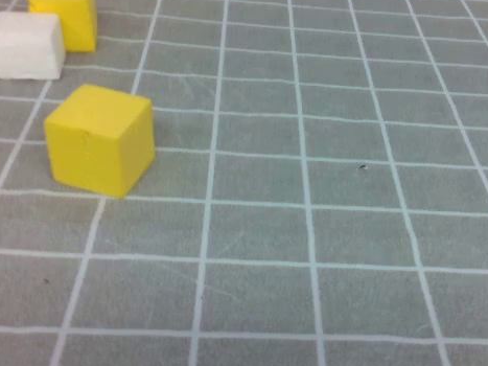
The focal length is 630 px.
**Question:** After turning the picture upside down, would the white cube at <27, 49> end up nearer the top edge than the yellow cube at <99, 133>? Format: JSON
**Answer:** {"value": "no"}

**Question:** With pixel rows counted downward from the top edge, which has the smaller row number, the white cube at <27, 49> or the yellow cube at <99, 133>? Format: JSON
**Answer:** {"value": "the white cube"}

